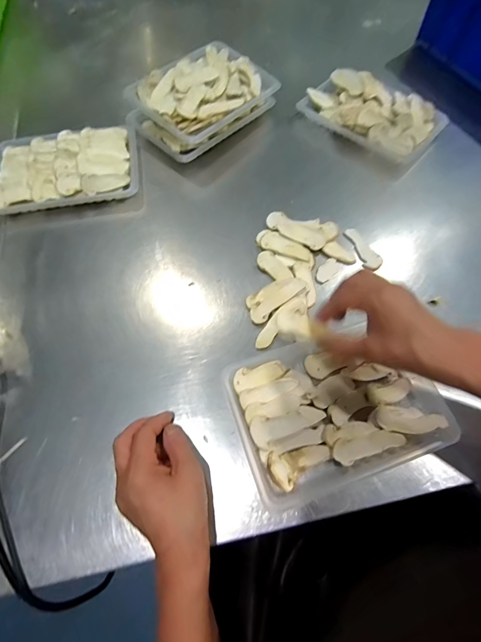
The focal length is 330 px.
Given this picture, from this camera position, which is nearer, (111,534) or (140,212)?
(111,534)

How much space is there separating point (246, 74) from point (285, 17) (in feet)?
1.38

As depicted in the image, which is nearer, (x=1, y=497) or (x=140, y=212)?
(x=1, y=497)

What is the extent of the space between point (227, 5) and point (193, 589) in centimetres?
107.0

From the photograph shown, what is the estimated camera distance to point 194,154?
1.661 feet

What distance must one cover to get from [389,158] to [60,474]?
59.5 centimetres

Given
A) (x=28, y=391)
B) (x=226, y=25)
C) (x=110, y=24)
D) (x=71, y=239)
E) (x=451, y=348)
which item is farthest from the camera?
(x=226, y=25)

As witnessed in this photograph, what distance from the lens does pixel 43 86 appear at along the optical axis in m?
0.65

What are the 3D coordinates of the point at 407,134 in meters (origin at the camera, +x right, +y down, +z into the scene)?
(0.252, -0.282, 0.499)

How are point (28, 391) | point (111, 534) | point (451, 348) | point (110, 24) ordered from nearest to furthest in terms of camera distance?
point (451, 348) < point (111, 534) < point (28, 391) < point (110, 24)

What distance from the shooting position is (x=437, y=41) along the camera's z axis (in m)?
0.62

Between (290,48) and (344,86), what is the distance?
1.261 ft

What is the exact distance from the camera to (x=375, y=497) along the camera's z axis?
1.059 feet

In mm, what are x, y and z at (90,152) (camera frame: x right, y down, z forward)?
(-218, -244, 479)

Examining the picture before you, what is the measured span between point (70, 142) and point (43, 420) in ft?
1.30

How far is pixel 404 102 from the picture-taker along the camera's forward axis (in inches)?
21.10

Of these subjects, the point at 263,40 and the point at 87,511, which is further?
the point at 263,40

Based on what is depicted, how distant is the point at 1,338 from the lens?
0.39 meters

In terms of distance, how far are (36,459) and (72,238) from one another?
0.918 ft

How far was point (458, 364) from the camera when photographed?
257 mm

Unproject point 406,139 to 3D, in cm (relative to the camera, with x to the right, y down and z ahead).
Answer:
(25.0, -27.3, 49.7)

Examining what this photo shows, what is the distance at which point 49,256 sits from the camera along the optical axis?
17.41 inches

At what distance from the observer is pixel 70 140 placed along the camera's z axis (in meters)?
0.49
